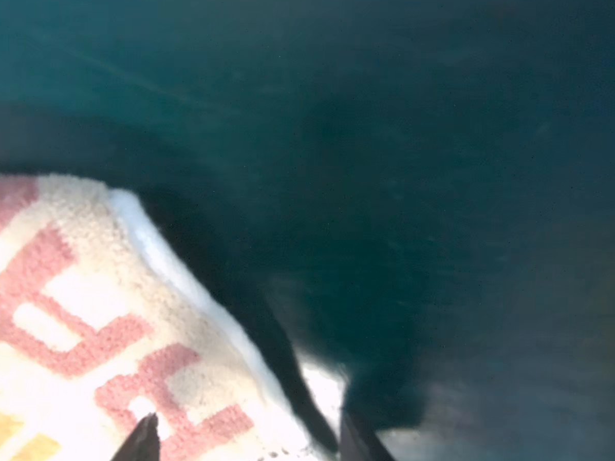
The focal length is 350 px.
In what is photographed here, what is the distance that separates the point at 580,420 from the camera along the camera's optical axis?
92 millimetres

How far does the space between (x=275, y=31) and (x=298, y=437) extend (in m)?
0.095

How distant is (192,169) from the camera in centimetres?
8.3

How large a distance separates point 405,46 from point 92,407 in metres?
0.117

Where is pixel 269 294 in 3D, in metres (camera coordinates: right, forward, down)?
(-0.010, 0.090, 0.016)

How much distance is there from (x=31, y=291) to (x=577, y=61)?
126mm

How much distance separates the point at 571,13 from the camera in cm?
7.2

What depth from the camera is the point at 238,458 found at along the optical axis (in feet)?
0.311

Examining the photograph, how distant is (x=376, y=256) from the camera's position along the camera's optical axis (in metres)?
0.086

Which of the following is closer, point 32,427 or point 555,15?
point 555,15

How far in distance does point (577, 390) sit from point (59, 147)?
13.9 centimetres

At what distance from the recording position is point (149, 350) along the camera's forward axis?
0.269 ft

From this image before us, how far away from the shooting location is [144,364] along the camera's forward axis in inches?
3.29

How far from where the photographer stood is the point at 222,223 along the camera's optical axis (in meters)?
0.086

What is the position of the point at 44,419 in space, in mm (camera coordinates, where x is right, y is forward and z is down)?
(-82, 93, 55)

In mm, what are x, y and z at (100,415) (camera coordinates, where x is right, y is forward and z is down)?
(-61, 91, 51)

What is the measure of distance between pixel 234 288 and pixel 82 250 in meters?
0.038

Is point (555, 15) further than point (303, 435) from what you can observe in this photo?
No

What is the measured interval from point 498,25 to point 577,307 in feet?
0.187

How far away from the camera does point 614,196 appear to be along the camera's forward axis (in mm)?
80
